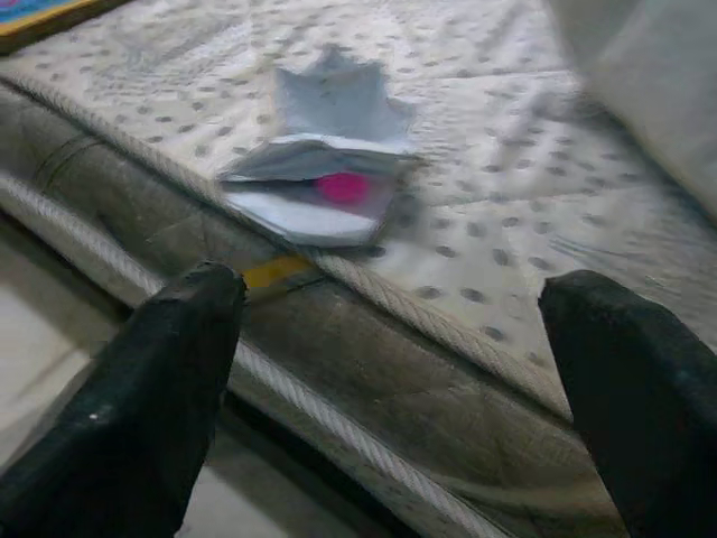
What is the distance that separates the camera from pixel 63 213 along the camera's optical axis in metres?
0.283

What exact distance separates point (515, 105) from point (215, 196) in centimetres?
16.7

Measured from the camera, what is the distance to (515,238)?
7.59 inches

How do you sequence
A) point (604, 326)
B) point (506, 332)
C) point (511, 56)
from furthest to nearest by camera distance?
point (511, 56)
point (506, 332)
point (604, 326)

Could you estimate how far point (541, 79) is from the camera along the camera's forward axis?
26.4 centimetres

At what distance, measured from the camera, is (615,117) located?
0.221 m

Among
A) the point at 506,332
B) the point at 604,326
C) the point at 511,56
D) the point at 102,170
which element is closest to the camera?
the point at 604,326

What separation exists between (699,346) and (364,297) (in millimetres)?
124

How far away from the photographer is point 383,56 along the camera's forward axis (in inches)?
11.10

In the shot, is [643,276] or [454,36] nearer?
[643,276]

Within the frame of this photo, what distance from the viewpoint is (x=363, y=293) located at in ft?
0.586

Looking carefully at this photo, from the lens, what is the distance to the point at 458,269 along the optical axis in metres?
0.183

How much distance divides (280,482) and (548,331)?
0.496 m

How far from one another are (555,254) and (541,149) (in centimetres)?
6.7

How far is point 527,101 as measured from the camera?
0.824 feet

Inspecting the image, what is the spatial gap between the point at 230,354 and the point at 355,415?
123mm

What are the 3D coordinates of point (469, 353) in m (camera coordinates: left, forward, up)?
(-0.040, 0.164, -0.031)

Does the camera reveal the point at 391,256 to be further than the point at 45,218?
No

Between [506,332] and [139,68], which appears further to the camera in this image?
[139,68]

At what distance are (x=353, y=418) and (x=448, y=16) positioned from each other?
10.76 inches

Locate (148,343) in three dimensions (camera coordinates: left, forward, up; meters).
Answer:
(0.029, 0.062, -0.011)

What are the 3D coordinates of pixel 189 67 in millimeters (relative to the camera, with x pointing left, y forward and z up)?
(104, 275, 121)

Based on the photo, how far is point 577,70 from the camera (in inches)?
8.97
